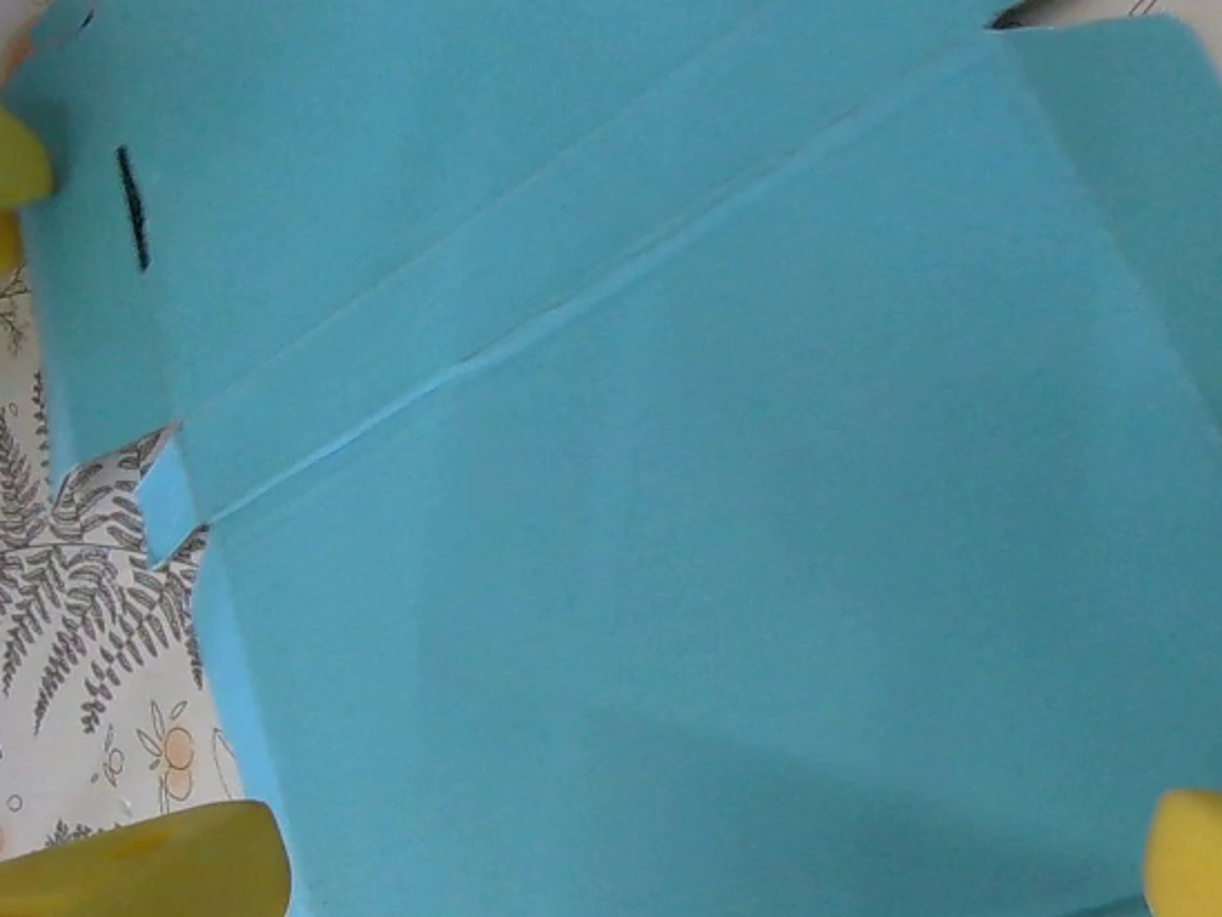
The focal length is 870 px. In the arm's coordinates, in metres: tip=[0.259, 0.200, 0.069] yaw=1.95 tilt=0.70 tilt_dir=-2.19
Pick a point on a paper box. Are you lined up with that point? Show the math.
Paper box: pixel (780, 452)
Spot straight below the gripper: (856, 759)
Error right in the picture ~ -0.011 m
Error up in the picture ~ 0.053 m
Picture right, in the arm's axes = (cos(yaw), sin(yaw)) = (cos(1.95), sin(1.95)) = (-0.370, 0.929)
Picture up, in the arm's axes = (-sin(yaw), cos(yaw)) = (-0.929, -0.370)
Move = error right * picture right + error up * picture up = -0.011 * (-0.370, 0.929) + 0.053 * (-0.929, -0.370) = (-0.045, -0.030) m
Target = tip + move = (0.259, 0.200) + (-0.045, -0.030) = (0.214, 0.170) m
Distance to move = sqrt((-0.045)**2 + (-0.030)**2) = 0.054 m
Lined up (within 0.02 m)? 0.054 >= 0.02, so no
